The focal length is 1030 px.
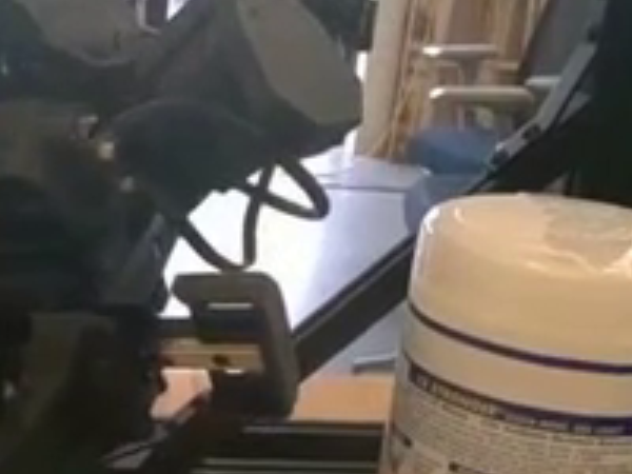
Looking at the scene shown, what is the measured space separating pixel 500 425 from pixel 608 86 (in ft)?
0.79

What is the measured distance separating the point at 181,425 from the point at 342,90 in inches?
9.68

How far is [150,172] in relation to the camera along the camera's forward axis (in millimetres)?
378

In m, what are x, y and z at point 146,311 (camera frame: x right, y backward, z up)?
(-0.058, -0.346, -0.025)

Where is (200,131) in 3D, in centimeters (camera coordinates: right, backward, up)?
(-4.3, -37.9, 3.8)

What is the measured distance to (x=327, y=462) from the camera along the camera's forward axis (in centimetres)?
60.8

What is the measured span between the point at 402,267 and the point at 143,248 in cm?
21.5

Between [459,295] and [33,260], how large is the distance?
0.15m

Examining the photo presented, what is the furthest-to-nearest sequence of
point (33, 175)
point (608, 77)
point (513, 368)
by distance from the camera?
1. point (608, 77)
2. point (513, 368)
3. point (33, 175)

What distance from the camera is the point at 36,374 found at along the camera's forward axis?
0.33 meters

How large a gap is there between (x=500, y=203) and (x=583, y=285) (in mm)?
71

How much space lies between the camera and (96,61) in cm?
40.4

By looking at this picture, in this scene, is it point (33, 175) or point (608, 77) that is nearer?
point (33, 175)

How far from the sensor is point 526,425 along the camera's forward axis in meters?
0.37

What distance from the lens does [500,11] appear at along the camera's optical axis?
477.2 centimetres

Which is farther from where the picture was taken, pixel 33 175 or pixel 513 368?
pixel 513 368

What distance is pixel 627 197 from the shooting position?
56.2 cm

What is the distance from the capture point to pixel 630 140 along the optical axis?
55.5 cm

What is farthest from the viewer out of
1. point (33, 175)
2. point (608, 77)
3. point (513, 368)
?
point (608, 77)

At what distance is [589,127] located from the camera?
55.5 cm

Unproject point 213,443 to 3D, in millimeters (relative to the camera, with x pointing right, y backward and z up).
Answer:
(-59, -577, -118)
